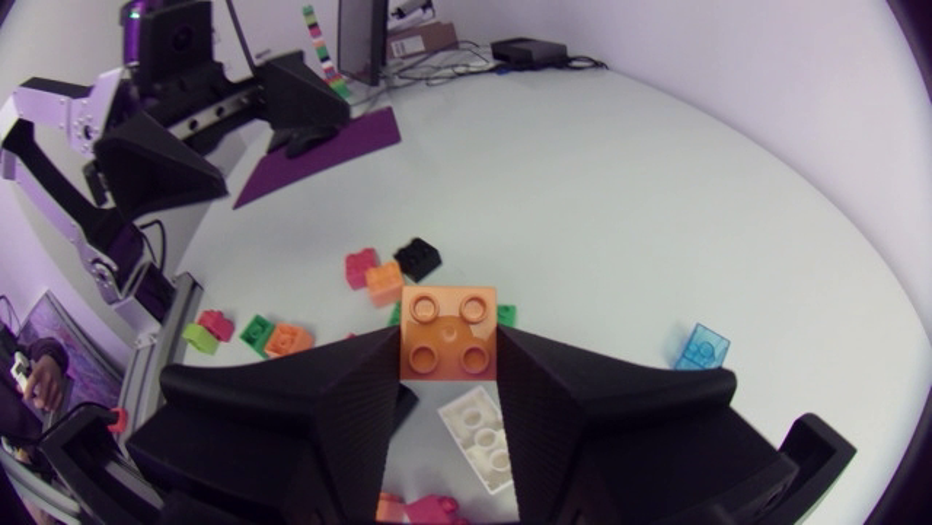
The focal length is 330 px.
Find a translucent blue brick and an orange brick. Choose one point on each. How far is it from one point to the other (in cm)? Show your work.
Translucent blue brick: at (707, 344), depth ≈ 16.7 cm
Orange brick: at (447, 312), depth ≈ 10.7 cm
Offset in the image plane ≈ 17.8 cm
Depth offset = 16.7 - 10.7 = 6.0 cm
Total distance = √(offset in the image plane² + depth offset²) = √(17.8² + 6.0²) = 18.8 cm
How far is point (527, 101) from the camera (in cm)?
57.6
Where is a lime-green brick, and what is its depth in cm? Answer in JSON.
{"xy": [195, 334], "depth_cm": 25.9}
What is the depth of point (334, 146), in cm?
60.6
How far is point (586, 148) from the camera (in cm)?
41.2
